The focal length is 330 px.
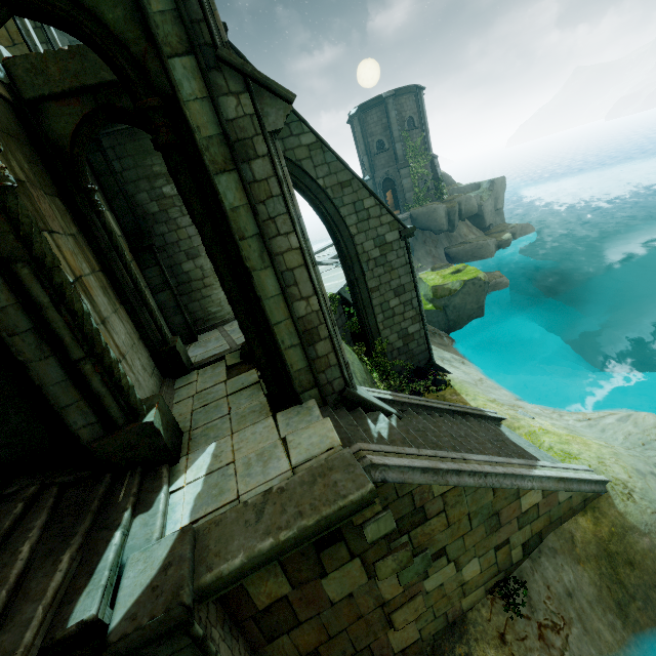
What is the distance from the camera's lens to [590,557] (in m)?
6.08

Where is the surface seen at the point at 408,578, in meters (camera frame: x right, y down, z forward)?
(1.27, 3.96, 5.18)

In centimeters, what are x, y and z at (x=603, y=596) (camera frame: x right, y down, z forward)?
(493, 480, 588)

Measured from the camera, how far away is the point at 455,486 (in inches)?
200

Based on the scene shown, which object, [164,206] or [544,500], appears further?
[164,206]

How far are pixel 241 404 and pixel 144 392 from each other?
2344 millimetres

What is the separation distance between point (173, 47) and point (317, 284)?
378cm

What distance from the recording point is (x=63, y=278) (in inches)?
185

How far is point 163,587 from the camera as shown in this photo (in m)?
3.38

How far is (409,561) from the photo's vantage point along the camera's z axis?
5.02 meters

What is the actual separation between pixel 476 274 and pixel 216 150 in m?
14.4

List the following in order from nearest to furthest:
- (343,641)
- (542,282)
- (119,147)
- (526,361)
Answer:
(343,641)
(119,147)
(526,361)
(542,282)

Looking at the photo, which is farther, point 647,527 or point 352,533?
point 647,527

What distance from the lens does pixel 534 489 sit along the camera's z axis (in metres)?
5.79

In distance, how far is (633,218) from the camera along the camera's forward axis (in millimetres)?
46781

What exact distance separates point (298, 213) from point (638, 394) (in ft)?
41.7

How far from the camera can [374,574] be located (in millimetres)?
4957

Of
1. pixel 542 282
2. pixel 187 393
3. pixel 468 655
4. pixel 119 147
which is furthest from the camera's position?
pixel 542 282

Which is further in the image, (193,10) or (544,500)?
(544,500)

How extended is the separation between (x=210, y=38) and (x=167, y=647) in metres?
7.23

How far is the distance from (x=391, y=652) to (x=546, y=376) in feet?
36.7

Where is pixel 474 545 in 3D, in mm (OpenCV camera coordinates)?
(2505, 3735, 5625)

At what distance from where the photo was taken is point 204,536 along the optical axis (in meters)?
4.05
